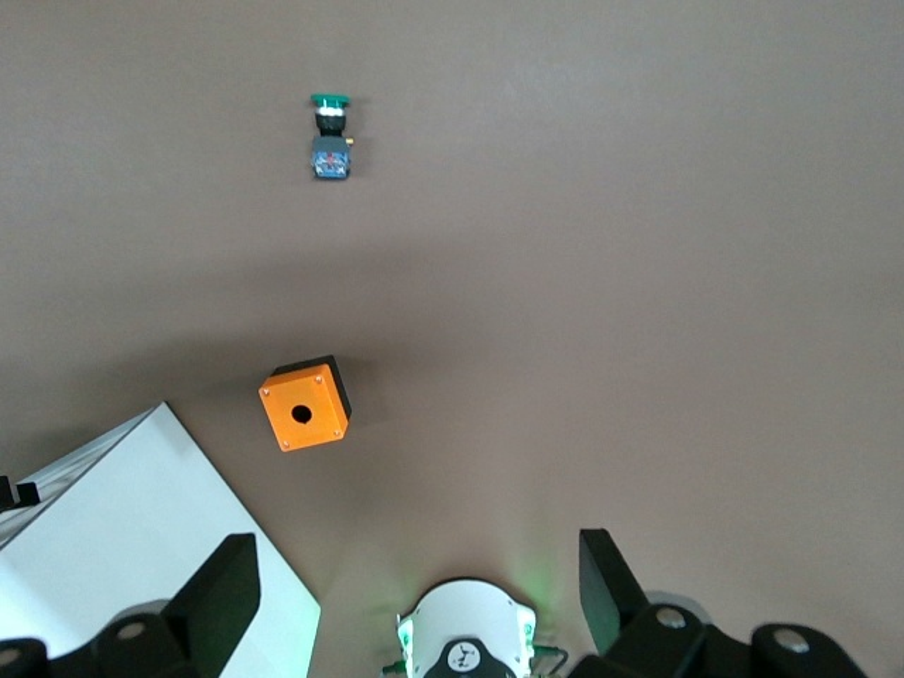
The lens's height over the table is 596 millimetres.
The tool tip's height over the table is 460 millimetres.
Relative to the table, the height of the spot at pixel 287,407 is 63 millimetres.
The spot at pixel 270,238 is 0 millimetres above the table.
